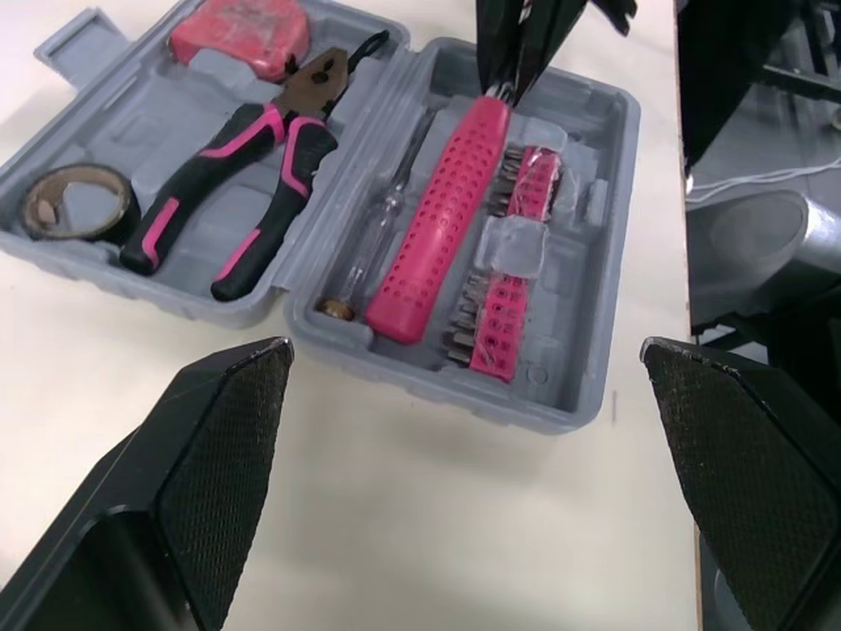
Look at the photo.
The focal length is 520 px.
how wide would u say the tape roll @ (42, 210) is Around 4.4 cm, I'd say.
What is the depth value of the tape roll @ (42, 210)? 20.5 cm from the camera.
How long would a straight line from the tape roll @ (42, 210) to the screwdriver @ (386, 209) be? Close to 14.0 cm.
